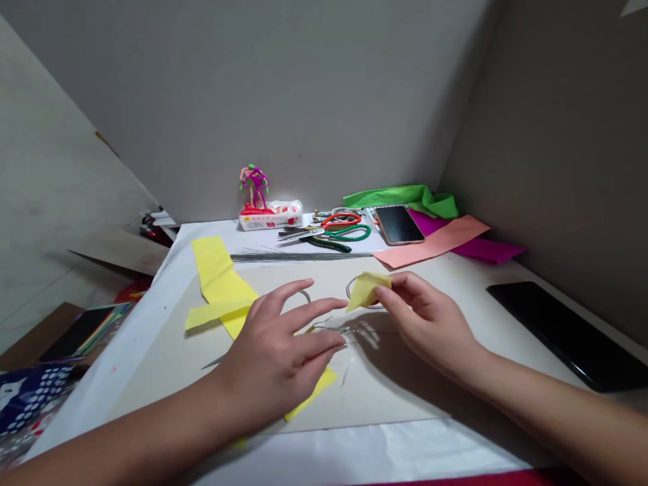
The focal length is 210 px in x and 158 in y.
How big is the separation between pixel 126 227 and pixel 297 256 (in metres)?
1.782

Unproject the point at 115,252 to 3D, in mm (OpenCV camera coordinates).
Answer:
(-1329, 83, 1299)

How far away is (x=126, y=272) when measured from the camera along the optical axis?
1.293m

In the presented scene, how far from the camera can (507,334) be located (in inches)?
10.68

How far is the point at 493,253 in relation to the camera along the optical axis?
385 millimetres

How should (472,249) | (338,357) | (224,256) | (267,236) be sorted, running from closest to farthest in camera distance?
(338,357)
(472,249)
(224,256)
(267,236)

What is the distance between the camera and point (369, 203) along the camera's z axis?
605 mm

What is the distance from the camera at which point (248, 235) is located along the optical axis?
0.549 meters

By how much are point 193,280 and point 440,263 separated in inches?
18.30

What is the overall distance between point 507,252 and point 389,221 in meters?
0.450

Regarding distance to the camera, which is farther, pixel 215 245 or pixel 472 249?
pixel 215 245

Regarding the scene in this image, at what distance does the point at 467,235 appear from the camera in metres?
0.437

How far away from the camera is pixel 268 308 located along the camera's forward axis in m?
0.186

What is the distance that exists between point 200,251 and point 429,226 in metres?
0.540

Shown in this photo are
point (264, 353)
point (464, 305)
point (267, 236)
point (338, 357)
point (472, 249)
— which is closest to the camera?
point (264, 353)

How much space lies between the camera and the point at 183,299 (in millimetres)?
360

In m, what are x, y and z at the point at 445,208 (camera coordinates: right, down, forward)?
(0.282, -0.107, 0.497)

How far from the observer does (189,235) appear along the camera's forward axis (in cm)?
57.1

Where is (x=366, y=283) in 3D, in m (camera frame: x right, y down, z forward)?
(0.045, 0.056, 0.224)

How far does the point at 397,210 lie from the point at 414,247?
36.1cm

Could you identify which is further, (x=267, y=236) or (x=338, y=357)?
(x=267, y=236)

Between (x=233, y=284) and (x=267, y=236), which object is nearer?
(x=233, y=284)

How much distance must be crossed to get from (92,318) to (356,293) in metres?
1.540
